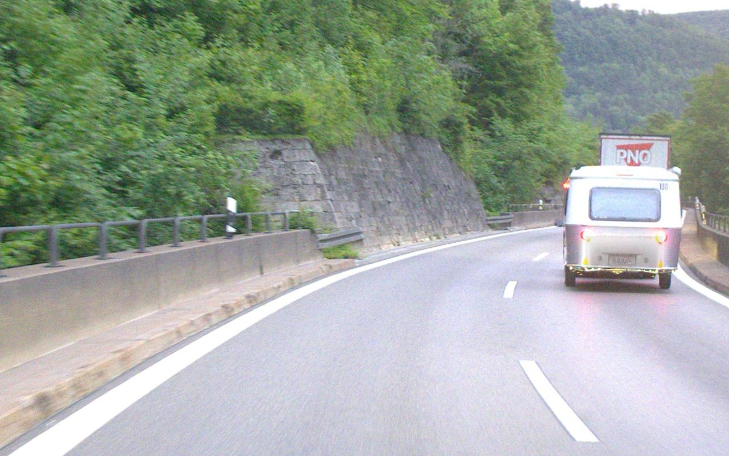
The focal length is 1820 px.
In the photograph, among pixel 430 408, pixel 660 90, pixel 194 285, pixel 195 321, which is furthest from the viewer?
pixel 660 90

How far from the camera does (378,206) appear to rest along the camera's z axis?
52.0 meters

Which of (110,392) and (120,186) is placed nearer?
(110,392)

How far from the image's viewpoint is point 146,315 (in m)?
20.3

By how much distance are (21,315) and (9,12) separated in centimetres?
2530

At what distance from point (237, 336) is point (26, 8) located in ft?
68.7

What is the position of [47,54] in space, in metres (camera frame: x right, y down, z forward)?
(-6.54, -3.56, 37.60)

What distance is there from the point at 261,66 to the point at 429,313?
25.5m

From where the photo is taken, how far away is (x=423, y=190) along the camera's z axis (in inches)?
2458

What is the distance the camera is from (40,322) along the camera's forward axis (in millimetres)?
15194

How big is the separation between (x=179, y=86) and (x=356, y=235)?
5.55 m

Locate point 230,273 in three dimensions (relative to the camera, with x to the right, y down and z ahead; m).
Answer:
(-1.98, 0.66, 26.84)

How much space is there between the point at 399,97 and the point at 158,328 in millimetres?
43463

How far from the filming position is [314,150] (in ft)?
153

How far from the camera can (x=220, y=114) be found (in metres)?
43.5

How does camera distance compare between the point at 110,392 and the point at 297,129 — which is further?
the point at 297,129

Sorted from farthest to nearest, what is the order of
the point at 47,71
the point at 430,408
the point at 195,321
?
the point at 47,71 → the point at 195,321 → the point at 430,408

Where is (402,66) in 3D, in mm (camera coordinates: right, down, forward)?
(1291, -5465, 62146)

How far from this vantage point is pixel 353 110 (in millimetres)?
51330

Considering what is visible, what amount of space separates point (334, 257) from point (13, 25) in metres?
8.55

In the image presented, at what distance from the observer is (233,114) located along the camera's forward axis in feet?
151

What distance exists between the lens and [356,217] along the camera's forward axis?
47.5 metres

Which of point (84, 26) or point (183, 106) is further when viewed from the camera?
point (183, 106)
